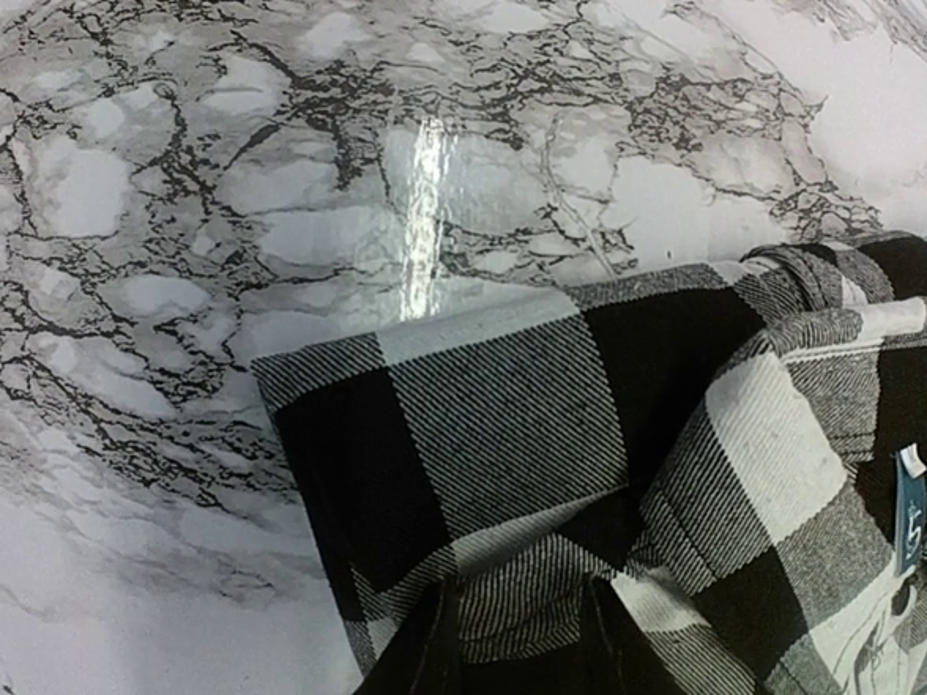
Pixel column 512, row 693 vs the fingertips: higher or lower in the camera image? Lower.
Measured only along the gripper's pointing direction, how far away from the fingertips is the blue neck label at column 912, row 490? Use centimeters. 1.9 centimeters forward.
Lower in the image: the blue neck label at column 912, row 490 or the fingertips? The fingertips.
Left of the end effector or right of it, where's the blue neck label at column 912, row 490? Right!
